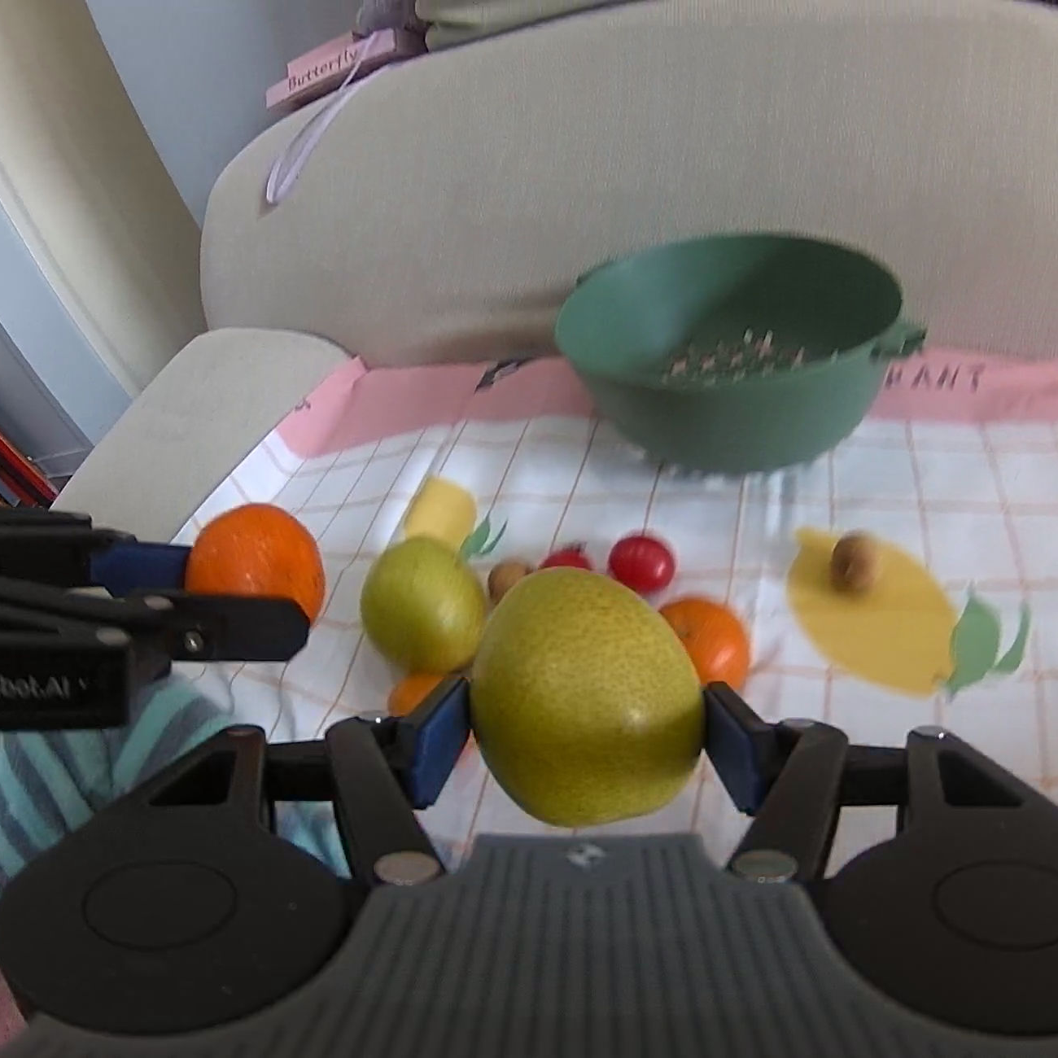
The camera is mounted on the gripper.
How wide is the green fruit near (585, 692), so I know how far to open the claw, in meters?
I'd say 0.048 m.

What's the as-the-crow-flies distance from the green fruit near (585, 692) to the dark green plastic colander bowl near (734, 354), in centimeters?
Around 34.9 cm, point to point.

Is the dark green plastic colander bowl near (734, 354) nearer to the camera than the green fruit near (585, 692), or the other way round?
The green fruit, it seems.

